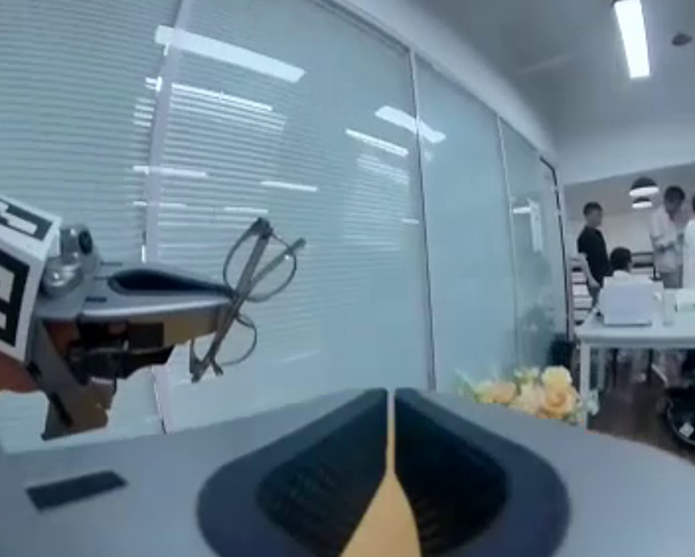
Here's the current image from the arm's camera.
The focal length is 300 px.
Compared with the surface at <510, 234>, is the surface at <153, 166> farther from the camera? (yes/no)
No.
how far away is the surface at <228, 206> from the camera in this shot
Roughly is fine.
82 centimetres.
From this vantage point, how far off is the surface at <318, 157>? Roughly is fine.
100 centimetres.
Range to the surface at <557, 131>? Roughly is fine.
316 centimetres.
